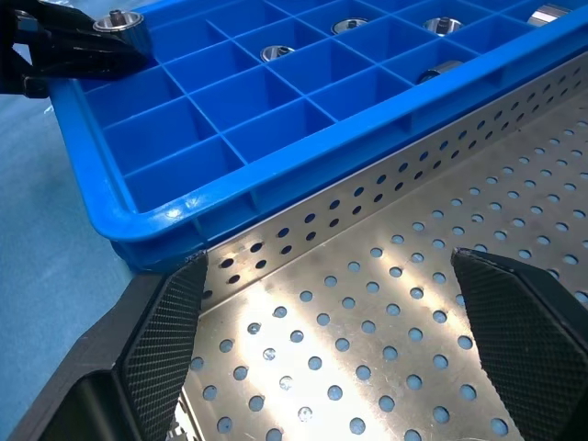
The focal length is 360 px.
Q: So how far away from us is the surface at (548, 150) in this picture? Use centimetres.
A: 24.3 centimetres
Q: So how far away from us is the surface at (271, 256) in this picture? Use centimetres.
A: 19.2 centimetres
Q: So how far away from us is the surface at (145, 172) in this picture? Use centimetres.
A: 19.9 centimetres
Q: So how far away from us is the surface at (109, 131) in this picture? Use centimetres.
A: 22.4 centimetres
